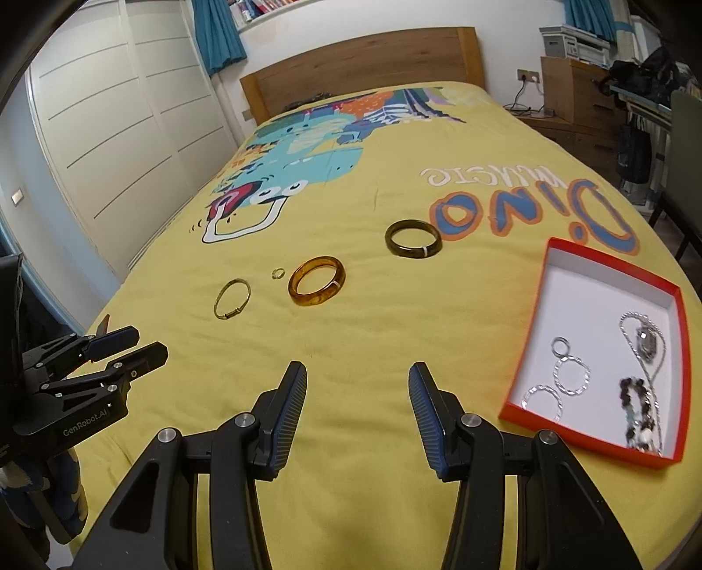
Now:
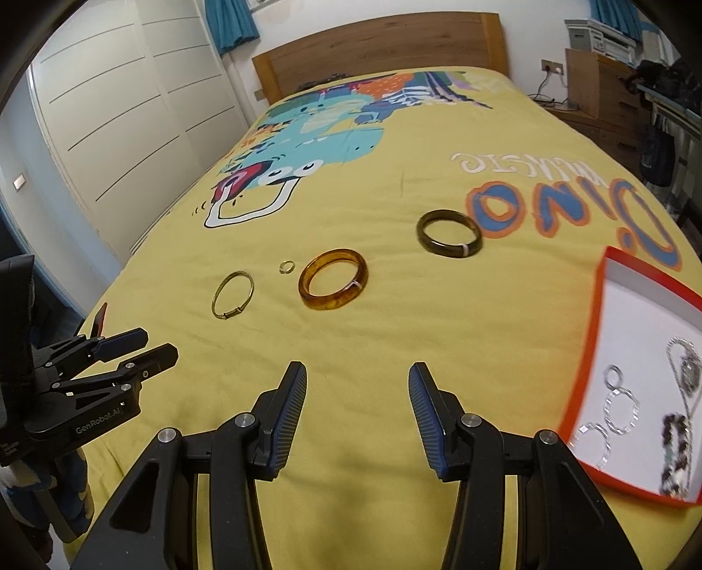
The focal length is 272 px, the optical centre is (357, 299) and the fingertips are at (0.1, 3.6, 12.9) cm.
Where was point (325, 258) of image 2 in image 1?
[310, 264]
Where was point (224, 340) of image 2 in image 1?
[227, 337]
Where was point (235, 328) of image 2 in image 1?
[235, 326]
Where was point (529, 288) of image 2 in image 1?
[480, 279]
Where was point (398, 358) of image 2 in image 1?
[368, 337]
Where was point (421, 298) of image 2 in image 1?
[387, 291]
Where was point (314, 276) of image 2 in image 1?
[301, 280]
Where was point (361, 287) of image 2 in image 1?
[339, 285]
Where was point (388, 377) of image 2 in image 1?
[361, 353]
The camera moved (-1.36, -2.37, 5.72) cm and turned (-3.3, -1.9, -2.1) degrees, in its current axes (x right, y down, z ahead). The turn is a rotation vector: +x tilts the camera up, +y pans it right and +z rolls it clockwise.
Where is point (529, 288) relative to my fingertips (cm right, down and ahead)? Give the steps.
In image 1: (480, 279)
Lens distortion: too large to triangulate
Depth by eye ~ 21.8 cm
Right of the camera ~ 16.2 cm
Down from the camera ~ -1.0 cm
From the fingertips = (right, down, depth) - fingertips = (16.2, -1.0, 21.8) - (0.1, 3.6, 12.9) = (16.1, -4.6, 8.9) cm
Is that point where the fingertips would close? no
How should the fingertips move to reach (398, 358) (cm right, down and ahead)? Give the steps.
In image 1: (368, 337)
Lens distortion: small
With the camera's turn undone = (368, 337) rotated by (3.3, 1.9, 2.1) degrees = (376, 322)
Shift in y = 322 - 358 = -36 px
Pixels from centre = 322 - 299 = 23 px
Depth = (focal length * move down - pixels from centre * move ahead) / shift = (272 * (-2.37) - 23 * 5.72) / (-36) = (-644.64 - 131.56) / (-36) = -776.2 / (-36) = 21.6 cm
Right of the camera = (x - centre x) * depth / focal length = (398 - 357) * 21.6 / 272 = 3.3 cm
Down from the camera = (y - centre y) * depth / focal length = (358 - 299) * 21.6 / 272 = 4.7 cm
From the fingertips = (right, down, depth) - fingertips = (3.3, 4.7, 21.6) - (0.1, 3.6, 12.9) = (3.2, 1.1, 8.7) cm
Is that point where the fingertips would close? no
